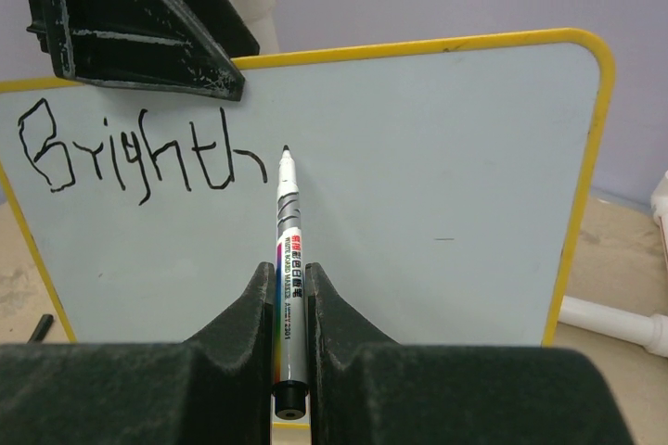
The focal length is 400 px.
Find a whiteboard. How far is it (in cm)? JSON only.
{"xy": [440, 130], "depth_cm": 20.4}
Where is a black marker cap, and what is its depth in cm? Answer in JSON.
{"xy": [289, 391], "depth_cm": 10.2}
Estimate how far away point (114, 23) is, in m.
0.19
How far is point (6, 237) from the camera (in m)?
0.57
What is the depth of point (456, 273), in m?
0.24
